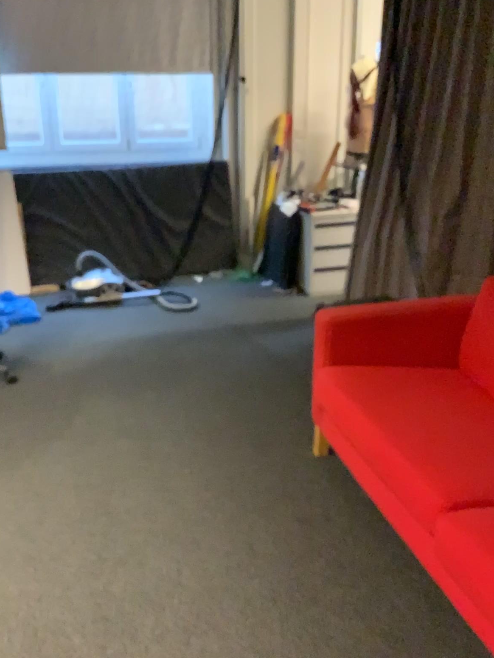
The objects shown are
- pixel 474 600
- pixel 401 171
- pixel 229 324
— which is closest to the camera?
pixel 474 600

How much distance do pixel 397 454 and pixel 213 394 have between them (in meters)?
1.49

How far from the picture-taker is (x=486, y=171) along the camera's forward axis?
3239 millimetres

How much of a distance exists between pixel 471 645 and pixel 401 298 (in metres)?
2.12

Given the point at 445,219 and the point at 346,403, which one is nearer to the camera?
the point at 346,403

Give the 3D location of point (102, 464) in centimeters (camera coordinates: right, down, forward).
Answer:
(-59, 56, 282)

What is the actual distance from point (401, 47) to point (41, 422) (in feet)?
8.84

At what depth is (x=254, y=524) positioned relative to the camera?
2442mm

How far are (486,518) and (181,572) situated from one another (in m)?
0.96

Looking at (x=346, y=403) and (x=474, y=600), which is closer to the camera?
(x=474, y=600)

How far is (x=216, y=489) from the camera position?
2649mm

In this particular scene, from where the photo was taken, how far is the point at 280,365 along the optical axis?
12.4 ft

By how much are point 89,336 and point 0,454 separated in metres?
1.40

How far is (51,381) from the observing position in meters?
3.59

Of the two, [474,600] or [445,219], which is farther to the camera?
[445,219]

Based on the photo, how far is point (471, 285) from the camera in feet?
11.2

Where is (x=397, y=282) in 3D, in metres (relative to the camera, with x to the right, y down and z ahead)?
(0.84, -0.26, 3.82)

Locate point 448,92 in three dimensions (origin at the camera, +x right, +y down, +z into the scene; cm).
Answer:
(99, -116, 337)

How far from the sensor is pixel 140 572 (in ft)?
7.23

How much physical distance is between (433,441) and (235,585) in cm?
76

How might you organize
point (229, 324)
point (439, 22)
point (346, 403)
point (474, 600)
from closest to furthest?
1. point (474, 600)
2. point (346, 403)
3. point (439, 22)
4. point (229, 324)

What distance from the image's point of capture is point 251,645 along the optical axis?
192 centimetres

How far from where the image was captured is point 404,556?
227 cm
